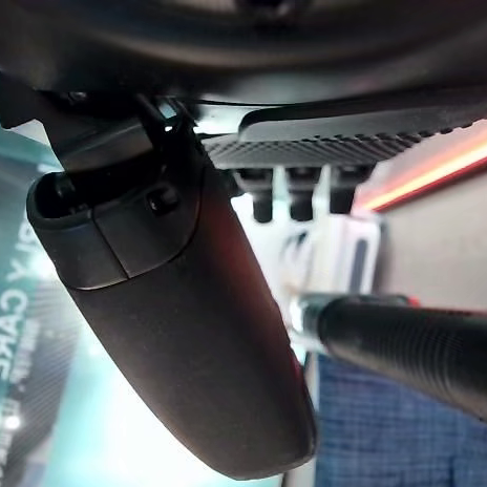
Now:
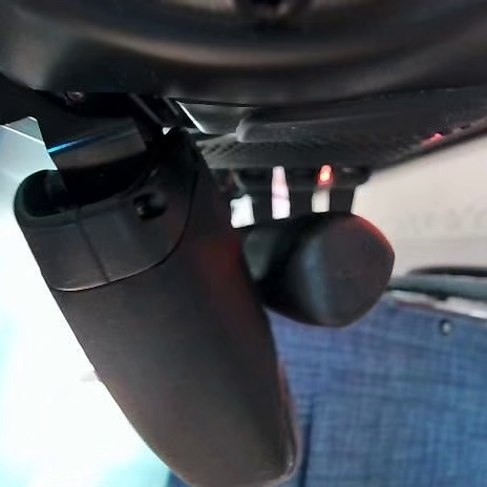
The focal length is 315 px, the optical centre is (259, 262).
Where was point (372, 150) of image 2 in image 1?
on the gripper
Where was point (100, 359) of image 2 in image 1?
on the gripper
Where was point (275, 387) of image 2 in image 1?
on the gripper
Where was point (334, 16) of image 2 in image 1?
on the gripper
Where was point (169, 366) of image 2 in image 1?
on the gripper
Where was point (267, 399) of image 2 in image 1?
on the gripper
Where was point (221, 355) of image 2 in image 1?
on the gripper
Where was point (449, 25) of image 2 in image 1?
on the gripper
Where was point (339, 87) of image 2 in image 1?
on the gripper
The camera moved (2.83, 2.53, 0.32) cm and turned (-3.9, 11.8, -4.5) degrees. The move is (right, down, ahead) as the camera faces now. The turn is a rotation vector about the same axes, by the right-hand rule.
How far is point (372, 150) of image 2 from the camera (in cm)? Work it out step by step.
Match in image 1: it moves with the camera, so can't triangulate
Depth by eye: about 7.0 cm
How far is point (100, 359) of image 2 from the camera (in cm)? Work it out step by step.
Match in image 1: it moves with the camera, so can't triangulate
Depth by eye: about 6.3 cm
